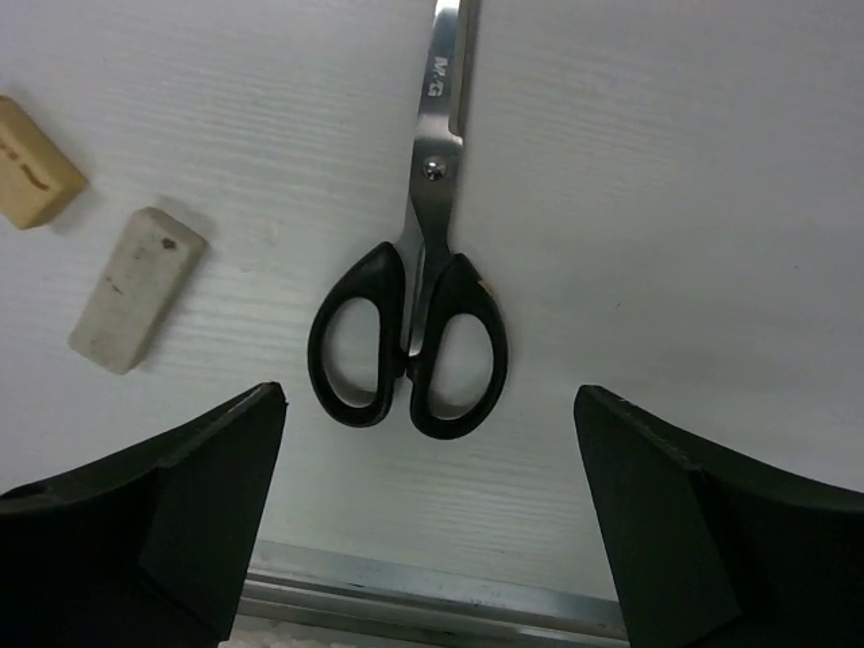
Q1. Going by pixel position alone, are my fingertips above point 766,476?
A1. Yes.

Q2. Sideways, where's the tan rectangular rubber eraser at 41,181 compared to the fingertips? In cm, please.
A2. Estimate: 11 centimeters to the left.

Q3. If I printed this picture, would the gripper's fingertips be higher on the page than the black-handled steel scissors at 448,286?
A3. No.

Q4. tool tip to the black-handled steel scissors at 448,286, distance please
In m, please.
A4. My estimate: 0.03 meters.

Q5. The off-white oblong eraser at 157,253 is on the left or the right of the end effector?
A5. Left.

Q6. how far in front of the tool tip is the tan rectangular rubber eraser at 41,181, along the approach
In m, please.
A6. Something like 0.05 meters.

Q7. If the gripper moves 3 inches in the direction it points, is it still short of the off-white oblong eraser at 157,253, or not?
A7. No

